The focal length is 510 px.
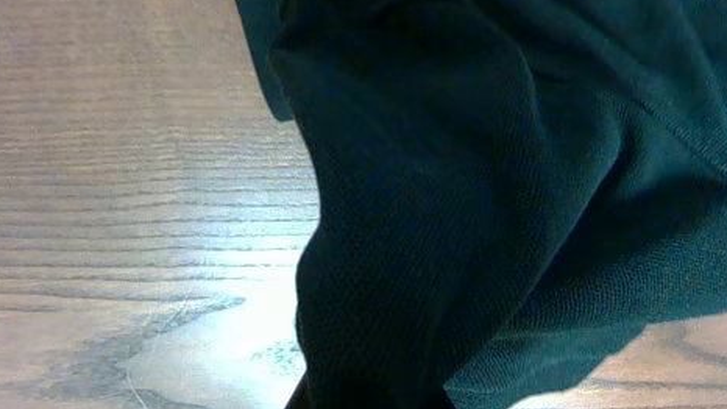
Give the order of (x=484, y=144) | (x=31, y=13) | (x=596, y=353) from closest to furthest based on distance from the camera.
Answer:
(x=484, y=144)
(x=31, y=13)
(x=596, y=353)

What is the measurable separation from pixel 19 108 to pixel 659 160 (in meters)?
0.284

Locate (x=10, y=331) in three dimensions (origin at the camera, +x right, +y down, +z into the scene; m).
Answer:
(-0.169, 0.061, 0.243)

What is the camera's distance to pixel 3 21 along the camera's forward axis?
21.4 cm

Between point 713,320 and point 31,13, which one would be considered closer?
point 31,13

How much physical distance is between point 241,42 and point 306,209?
81mm

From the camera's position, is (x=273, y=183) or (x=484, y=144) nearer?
(x=484, y=144)

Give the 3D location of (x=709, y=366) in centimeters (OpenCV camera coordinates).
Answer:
(19.4, 9.1, 28.1)

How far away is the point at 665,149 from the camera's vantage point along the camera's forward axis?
0.729 feet

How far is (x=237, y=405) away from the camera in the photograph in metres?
0.260

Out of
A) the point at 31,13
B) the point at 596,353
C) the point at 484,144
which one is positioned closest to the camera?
the point at 484,144

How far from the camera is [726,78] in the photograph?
22.6 cm

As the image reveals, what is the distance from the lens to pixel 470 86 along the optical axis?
0.187m

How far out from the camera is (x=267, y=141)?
9.21 inches

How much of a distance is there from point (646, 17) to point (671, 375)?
0.638 feet

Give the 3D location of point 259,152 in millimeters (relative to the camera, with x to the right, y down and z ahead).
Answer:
(-48, -24, 235)

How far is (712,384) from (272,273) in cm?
25.4

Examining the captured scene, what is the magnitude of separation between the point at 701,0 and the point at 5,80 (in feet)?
1.014

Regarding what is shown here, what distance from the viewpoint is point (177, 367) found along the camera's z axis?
253 millimetres

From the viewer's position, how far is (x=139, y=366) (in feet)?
0.825

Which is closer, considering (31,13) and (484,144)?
(484,144)

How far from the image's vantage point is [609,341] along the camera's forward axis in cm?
25.5

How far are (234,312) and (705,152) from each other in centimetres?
23.3
